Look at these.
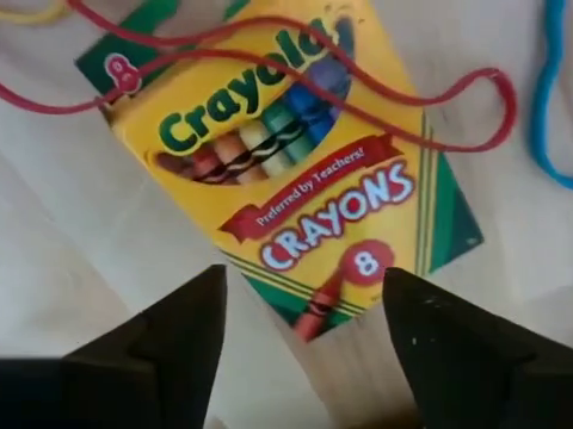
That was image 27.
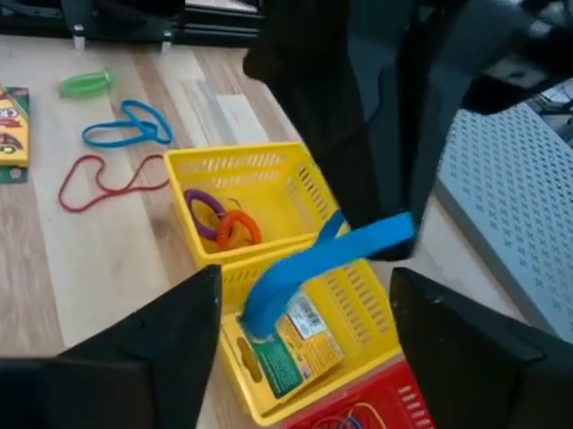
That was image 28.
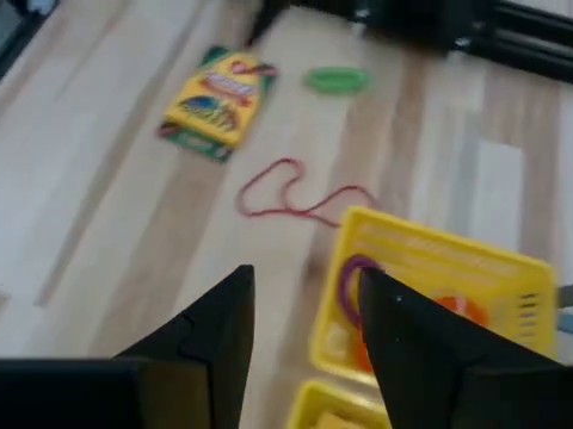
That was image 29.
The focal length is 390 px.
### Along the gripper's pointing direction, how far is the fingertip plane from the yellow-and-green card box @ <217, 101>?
275 millimeters.

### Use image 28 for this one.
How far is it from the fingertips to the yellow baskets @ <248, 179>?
302 millimeters.

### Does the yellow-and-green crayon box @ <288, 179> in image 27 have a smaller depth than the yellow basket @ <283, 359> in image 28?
Yes.

